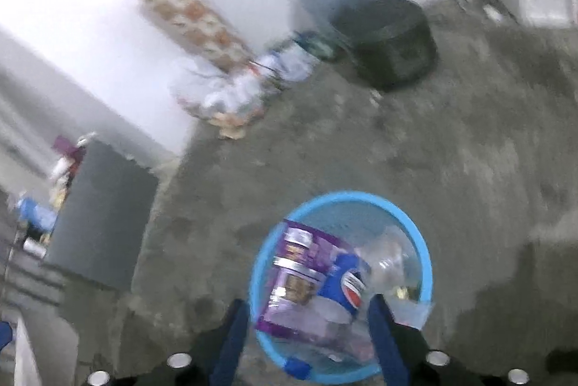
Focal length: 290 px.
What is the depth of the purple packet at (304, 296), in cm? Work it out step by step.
True span ≈ 15.7 cm
Opposite edges: (293, 339), (322, 231)
Span in pixels = √((322 − 293)² + (339 − 231)²) = 112 px
Distance from the camera = focal length × true span ÷ span in pixels = 290 × 15.7 ÷ 112 = 40.7 cm
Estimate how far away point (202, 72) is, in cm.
110.7
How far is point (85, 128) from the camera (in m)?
1.004
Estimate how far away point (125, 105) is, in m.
0.955
